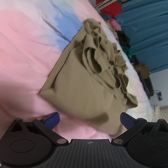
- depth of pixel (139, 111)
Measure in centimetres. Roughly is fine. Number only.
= 61
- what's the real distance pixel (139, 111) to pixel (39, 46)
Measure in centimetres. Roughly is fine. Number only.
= 73
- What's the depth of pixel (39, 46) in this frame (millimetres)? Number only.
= 165
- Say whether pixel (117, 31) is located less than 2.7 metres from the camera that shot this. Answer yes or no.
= Yes.
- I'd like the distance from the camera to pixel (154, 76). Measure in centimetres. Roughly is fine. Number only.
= 171
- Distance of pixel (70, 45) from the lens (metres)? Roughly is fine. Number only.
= 0.22
